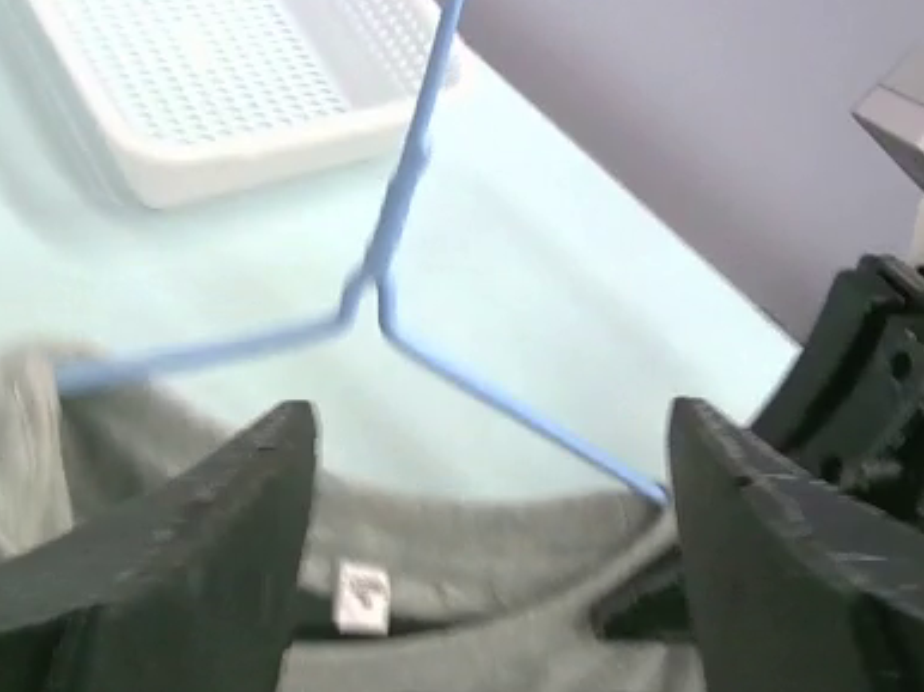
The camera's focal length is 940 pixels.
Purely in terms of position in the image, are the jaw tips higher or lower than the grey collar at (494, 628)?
Higher.

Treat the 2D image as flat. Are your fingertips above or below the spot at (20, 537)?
Above.

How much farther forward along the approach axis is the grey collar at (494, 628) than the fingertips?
Roughly 2.0 cm.

